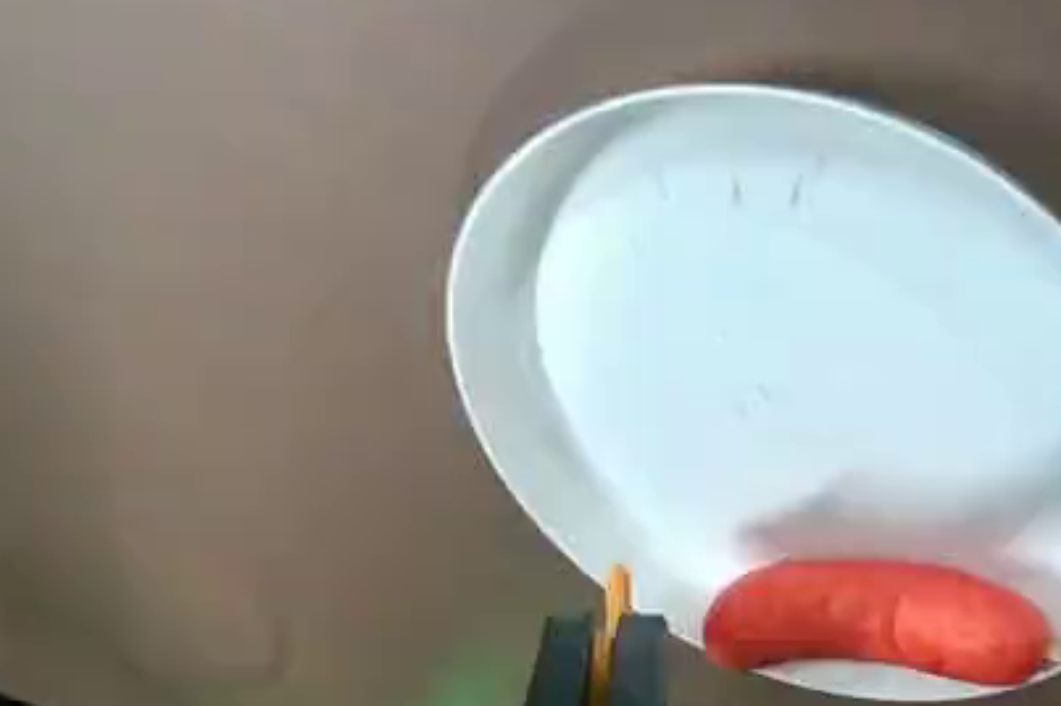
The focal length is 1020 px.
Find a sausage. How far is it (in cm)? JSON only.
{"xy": [935, 617], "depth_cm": 25.1}
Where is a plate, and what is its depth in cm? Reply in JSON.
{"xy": [764, 325], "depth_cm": 25.2}
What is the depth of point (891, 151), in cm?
21.0
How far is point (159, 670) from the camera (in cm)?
57.1
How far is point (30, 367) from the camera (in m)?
0.44
